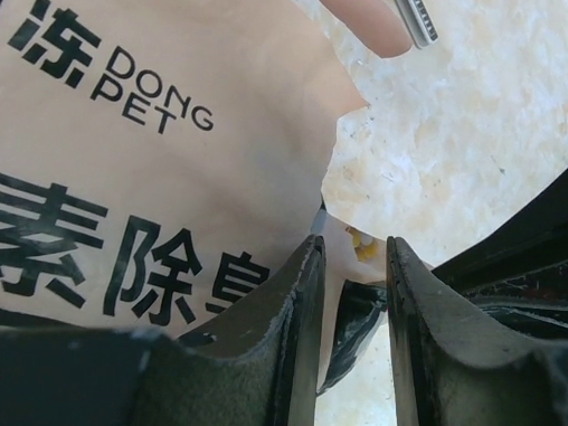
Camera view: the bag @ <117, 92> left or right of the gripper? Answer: Left.
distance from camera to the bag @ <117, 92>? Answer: Approximately 0.109 metres.
